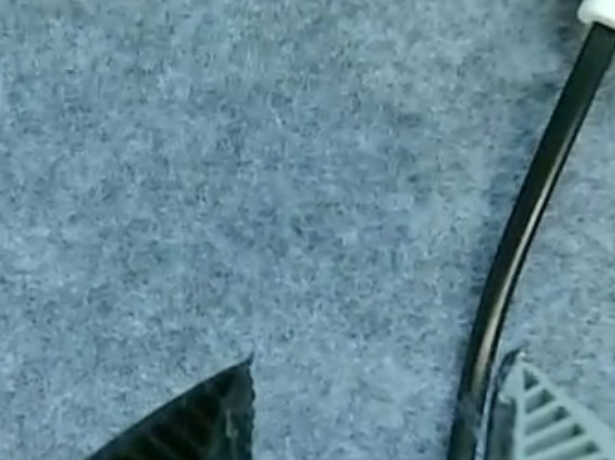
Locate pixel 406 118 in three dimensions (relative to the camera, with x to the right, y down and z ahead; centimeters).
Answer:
(2.2, -2.4, 18.3)

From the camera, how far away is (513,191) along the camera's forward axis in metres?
0.174

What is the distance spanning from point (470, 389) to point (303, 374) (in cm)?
3.7

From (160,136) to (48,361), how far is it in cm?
5.9

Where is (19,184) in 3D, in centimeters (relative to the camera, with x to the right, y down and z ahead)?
(-6.8, -1.1, 19.5)

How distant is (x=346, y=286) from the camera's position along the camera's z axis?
18.1 centimetres

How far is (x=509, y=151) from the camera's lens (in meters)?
0.176

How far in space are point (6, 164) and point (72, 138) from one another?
0.69 inches

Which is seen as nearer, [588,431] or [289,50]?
[588,431]

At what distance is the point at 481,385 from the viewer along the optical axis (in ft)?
0.547

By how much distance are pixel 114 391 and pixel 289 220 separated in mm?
57

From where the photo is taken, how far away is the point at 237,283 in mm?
188

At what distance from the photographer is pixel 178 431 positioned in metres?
0.114

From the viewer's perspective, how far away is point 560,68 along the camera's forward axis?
0.571 feet

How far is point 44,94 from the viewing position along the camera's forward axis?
19.5cm

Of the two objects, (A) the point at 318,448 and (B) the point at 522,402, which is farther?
(A) the point at 318,448
